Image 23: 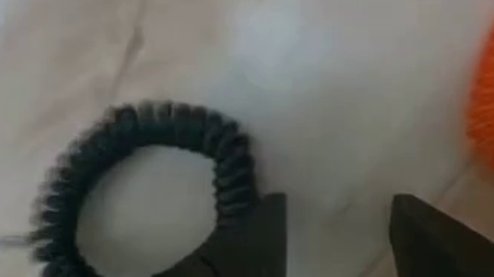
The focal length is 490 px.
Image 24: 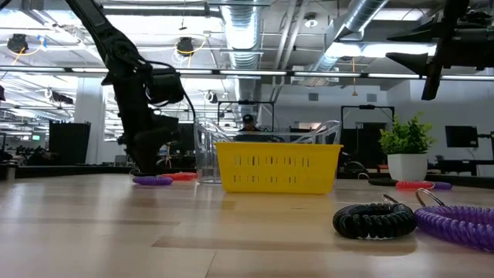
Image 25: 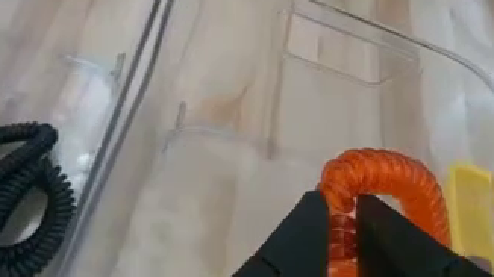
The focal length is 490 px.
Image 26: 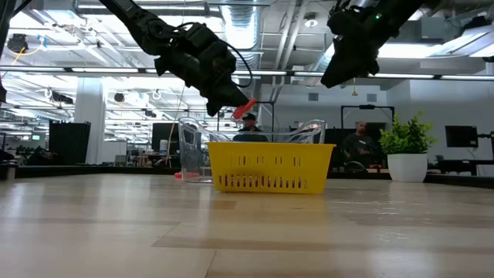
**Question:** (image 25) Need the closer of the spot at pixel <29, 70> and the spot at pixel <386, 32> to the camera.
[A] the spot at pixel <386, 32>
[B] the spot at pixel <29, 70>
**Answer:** B

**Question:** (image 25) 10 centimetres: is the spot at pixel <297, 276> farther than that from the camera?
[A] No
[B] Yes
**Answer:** A

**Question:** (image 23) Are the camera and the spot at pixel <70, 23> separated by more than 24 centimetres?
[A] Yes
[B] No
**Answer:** B

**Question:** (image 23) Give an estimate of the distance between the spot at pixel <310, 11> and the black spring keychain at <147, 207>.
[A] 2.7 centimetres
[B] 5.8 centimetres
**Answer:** B

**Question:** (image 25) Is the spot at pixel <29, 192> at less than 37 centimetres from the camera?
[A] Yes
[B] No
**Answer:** A

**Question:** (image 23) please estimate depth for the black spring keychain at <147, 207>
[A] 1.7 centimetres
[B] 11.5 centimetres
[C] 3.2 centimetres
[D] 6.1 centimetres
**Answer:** B

